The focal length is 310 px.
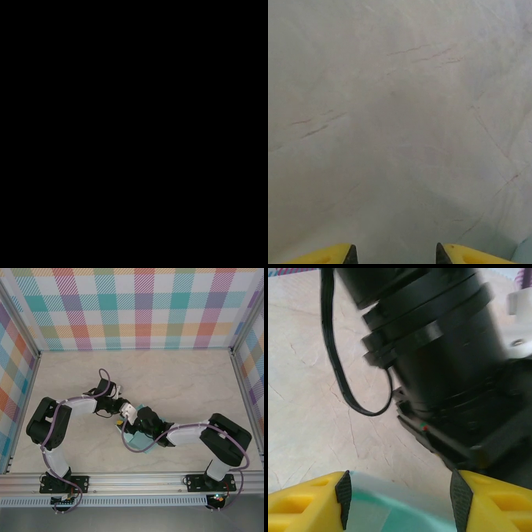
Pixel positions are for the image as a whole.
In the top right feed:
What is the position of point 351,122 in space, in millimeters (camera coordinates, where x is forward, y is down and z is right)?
(111, -3, -18)

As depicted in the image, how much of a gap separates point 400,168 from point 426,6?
68 mm

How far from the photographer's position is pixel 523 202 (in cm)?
18.7

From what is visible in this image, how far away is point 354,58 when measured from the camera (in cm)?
11.0

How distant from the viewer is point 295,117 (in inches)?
3.86

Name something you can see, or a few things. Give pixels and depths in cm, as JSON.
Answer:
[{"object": "bare marbled table", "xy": [383, 72], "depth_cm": 11.8}]

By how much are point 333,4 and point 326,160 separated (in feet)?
0.173

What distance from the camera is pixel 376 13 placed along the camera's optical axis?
11.4 cm

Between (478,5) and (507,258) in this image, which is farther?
(507,258)

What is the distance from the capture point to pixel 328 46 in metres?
0.104

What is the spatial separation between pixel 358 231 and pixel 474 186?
68 millimetres

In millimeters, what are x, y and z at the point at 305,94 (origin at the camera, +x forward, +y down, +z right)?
(100, -12, -31)

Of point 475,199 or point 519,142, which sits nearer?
point 475,199

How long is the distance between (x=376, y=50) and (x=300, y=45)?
29mm

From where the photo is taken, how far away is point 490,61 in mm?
158

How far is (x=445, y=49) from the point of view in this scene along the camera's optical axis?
0.451 feet

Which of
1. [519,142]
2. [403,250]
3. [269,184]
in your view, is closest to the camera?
[269,184]

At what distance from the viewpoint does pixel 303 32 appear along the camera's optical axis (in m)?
0.098
